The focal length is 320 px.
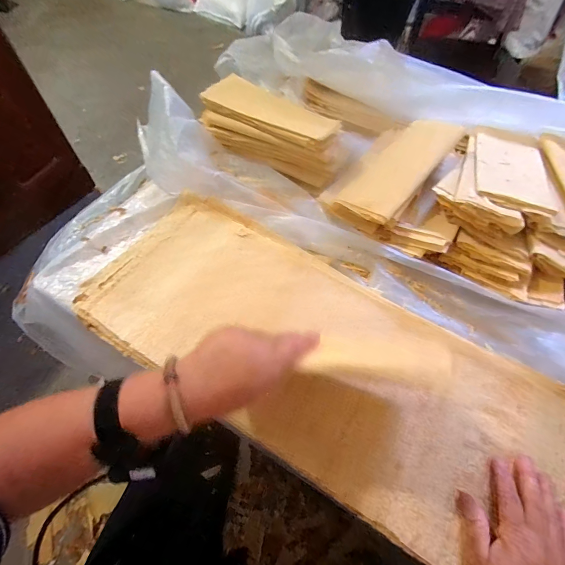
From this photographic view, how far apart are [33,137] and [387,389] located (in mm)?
1290

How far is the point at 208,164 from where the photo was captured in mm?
576

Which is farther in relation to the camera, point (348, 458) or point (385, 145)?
point (385, 145)

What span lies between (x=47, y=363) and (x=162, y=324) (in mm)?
721

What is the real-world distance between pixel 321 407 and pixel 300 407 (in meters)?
0.03

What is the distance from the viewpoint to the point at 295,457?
38.3 centimetres

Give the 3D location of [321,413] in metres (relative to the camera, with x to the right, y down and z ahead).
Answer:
(0.050, 0.170, 0.408)

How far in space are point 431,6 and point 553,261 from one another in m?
1.22

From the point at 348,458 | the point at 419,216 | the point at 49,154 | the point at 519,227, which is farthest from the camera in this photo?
the point at 49,154

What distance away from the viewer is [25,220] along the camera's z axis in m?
1.12

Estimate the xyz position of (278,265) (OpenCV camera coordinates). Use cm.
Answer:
(-0.7, -2.8, 52.1)

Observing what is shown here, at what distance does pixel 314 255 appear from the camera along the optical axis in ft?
1.76

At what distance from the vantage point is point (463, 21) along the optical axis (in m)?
1.19

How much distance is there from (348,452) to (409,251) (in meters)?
0.32

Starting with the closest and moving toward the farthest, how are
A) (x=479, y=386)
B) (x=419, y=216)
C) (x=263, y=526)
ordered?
(x=479, y=386) < (x=419, y=216) < (x=263, y=526)

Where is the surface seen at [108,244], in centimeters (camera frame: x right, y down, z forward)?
(-30.3, -6.7, 55.1)

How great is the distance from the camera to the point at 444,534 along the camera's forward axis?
0.35 metres

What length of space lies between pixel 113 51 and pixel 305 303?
1797mm

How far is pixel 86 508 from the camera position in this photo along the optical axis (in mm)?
743

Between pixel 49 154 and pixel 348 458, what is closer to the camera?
pixel 348 458

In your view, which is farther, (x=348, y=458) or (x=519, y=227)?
(x=519, y=227)

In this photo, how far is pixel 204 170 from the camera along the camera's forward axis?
57.5 cm

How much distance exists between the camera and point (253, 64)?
0.78 metres
